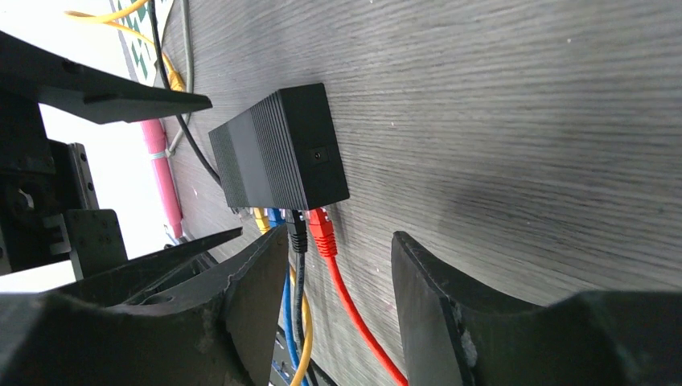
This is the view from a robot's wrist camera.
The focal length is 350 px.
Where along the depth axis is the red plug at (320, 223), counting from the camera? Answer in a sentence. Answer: Seen from the camera, the red plug at (320, 223) lies at a depth of 20.5 cm.
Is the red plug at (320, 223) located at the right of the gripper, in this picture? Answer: no
